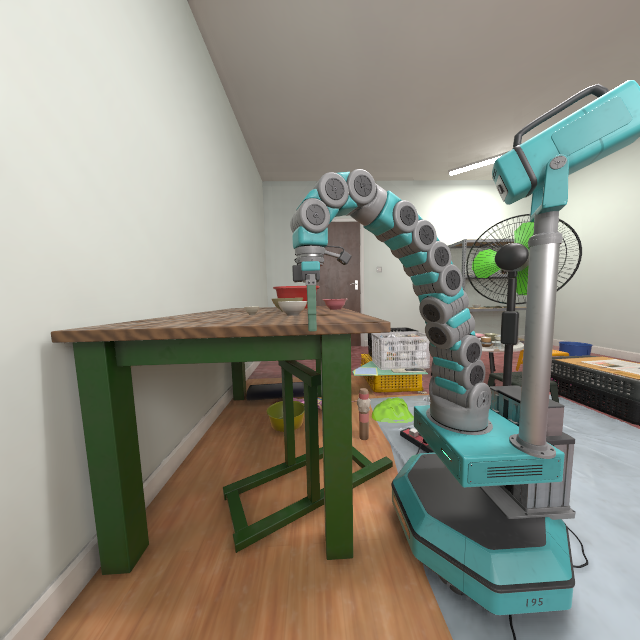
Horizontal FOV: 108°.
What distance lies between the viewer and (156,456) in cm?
100.7

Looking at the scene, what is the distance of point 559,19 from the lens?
153.0 cm

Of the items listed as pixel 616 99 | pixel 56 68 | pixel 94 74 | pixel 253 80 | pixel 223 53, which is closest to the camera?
pixel 616 99

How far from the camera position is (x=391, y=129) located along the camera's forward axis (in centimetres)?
250.2

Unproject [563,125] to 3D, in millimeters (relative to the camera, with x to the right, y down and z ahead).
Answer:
(513, -410, 489)

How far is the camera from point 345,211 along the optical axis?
0.55 m

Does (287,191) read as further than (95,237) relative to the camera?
Yes

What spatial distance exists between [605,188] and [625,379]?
3.01 meters

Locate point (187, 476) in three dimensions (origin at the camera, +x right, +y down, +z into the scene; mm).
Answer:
(-617, 729, 1081)

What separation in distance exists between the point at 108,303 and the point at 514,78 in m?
3.27

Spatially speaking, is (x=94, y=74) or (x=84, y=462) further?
(x=94, y=74)

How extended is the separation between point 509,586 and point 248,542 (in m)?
0.73

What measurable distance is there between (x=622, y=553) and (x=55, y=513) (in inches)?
64.97

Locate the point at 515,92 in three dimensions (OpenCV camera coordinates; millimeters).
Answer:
(1750, -2036, 2078)

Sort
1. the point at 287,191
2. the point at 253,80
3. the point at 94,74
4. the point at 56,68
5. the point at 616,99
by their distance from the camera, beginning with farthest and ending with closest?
the point at 287,191
the point at 253,80
the point at 94,74
the point at 56,68
the point at 616,99

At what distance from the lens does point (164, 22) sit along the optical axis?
3.787 feet

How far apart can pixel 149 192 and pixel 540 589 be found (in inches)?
70.66

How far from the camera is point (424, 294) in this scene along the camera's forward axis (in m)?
0.67

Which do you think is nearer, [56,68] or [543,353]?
[543,353]

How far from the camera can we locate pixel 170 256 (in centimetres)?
114.9

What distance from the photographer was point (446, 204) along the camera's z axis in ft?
12.06

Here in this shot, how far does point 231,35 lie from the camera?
5.170ft

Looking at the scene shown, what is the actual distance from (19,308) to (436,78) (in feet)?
9.62
